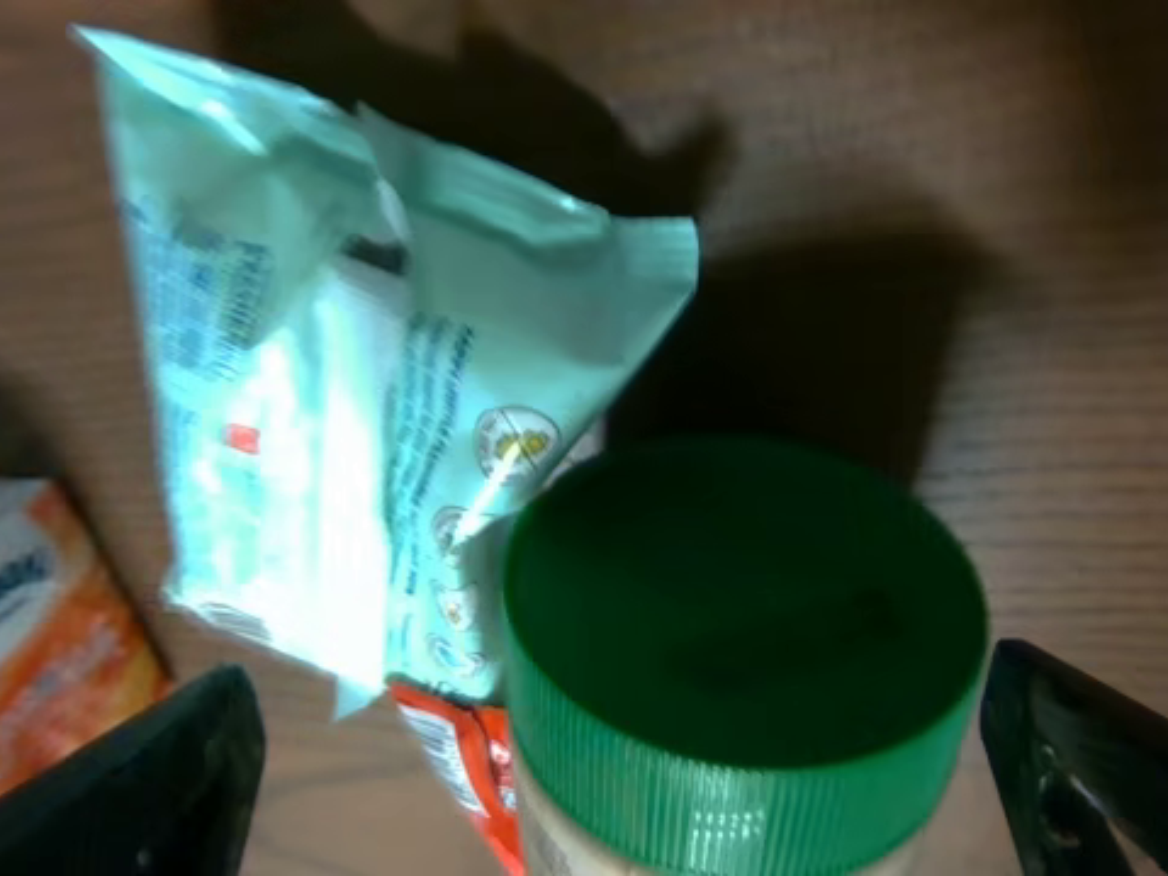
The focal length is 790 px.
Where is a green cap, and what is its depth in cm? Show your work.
Position in the image: (743, 597)
Opposite edges: (509, 657), (984, 657)
Size in the image = 984 − 509 = 475 px
Physical size ≈ 5.8 cm
Depth = focal length × physical size / size in the image = 790 × 5.8 / 475 = 9.6 cm
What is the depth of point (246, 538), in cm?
13.0
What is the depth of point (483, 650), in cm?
14.2
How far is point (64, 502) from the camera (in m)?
0.182
